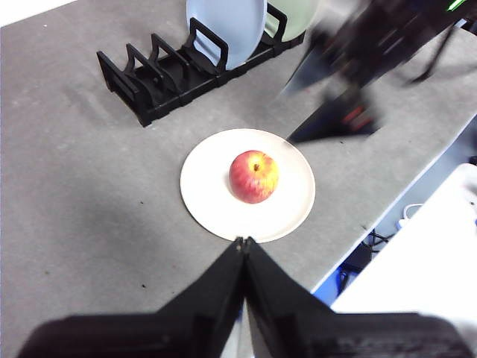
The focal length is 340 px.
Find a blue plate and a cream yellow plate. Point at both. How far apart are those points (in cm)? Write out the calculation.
Blue plate: at (224, 25), depth ≈ 62.7 cm
Cream yellow plate: at (209, 202), depth ≈ 49.6 cm
Difference across the image ≈ 31.8 cm
Depth difference = 62.7 - 49.6 = 13.1 cm
Distance = √(difference across the image² + depth difference²) = √(31.8² + 13.1²) = 34.4 cm
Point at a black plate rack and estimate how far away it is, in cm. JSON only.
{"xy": [150, 83], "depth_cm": 60.4}
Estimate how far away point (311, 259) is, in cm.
47.1
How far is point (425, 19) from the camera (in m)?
0.286
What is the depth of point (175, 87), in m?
0.595
